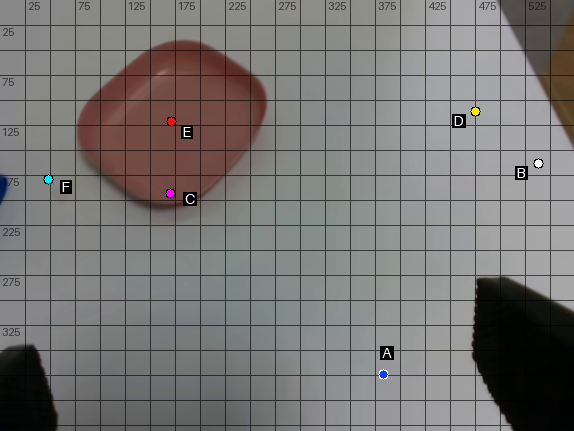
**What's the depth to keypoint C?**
About 41.2 centimeters.

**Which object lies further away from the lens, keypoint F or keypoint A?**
Keypoint F.

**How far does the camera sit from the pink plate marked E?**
About 45.2 centimeters.

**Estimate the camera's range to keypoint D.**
About 43.6 centimeters.

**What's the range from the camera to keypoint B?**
About 40.5 centimeters.

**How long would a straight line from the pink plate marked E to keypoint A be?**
About 26.4 centimeters.

